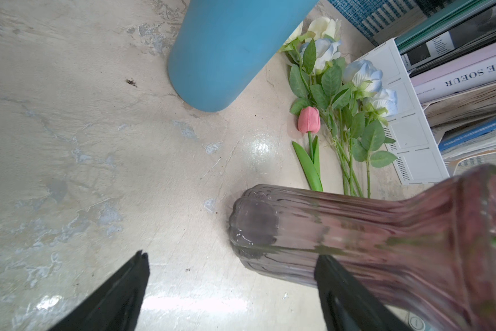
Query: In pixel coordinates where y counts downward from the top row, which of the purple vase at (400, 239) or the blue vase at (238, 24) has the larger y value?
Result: The purple vase.
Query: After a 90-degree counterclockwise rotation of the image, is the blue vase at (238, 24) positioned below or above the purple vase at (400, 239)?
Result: Below.
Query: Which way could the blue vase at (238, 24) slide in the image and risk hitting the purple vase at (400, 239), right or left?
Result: Right.
